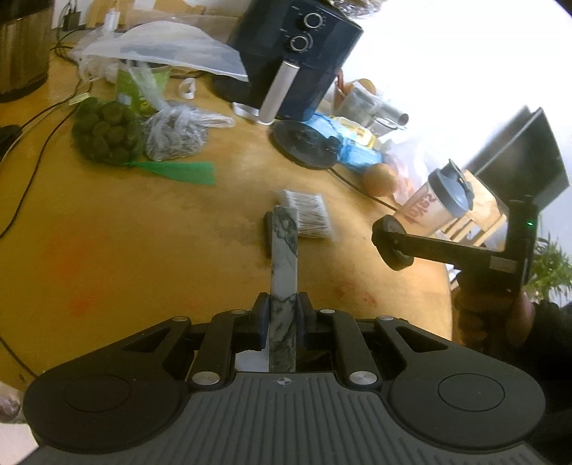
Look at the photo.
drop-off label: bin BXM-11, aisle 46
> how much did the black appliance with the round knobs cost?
can't tell from the photo
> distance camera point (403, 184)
55.0 centimetres
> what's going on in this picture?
a black gripper is in front of a cluttered wooden table with a black appliance, a net bag of round dark green things, plastic bags and packets, while another dark gripper-like device and a hand show at the right.
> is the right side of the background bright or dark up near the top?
it's very bright there, with the background washed out to white.
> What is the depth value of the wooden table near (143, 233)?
26.6 centimetres
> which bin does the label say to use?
bin BXM-11
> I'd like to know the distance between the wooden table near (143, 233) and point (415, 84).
95.8 centimetres
